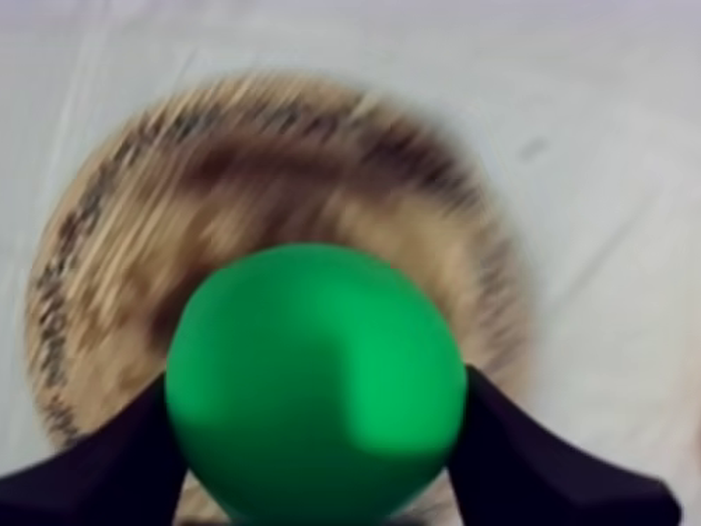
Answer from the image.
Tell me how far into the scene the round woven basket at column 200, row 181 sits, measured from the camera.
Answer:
Somewhere near 30.4 centimetres.
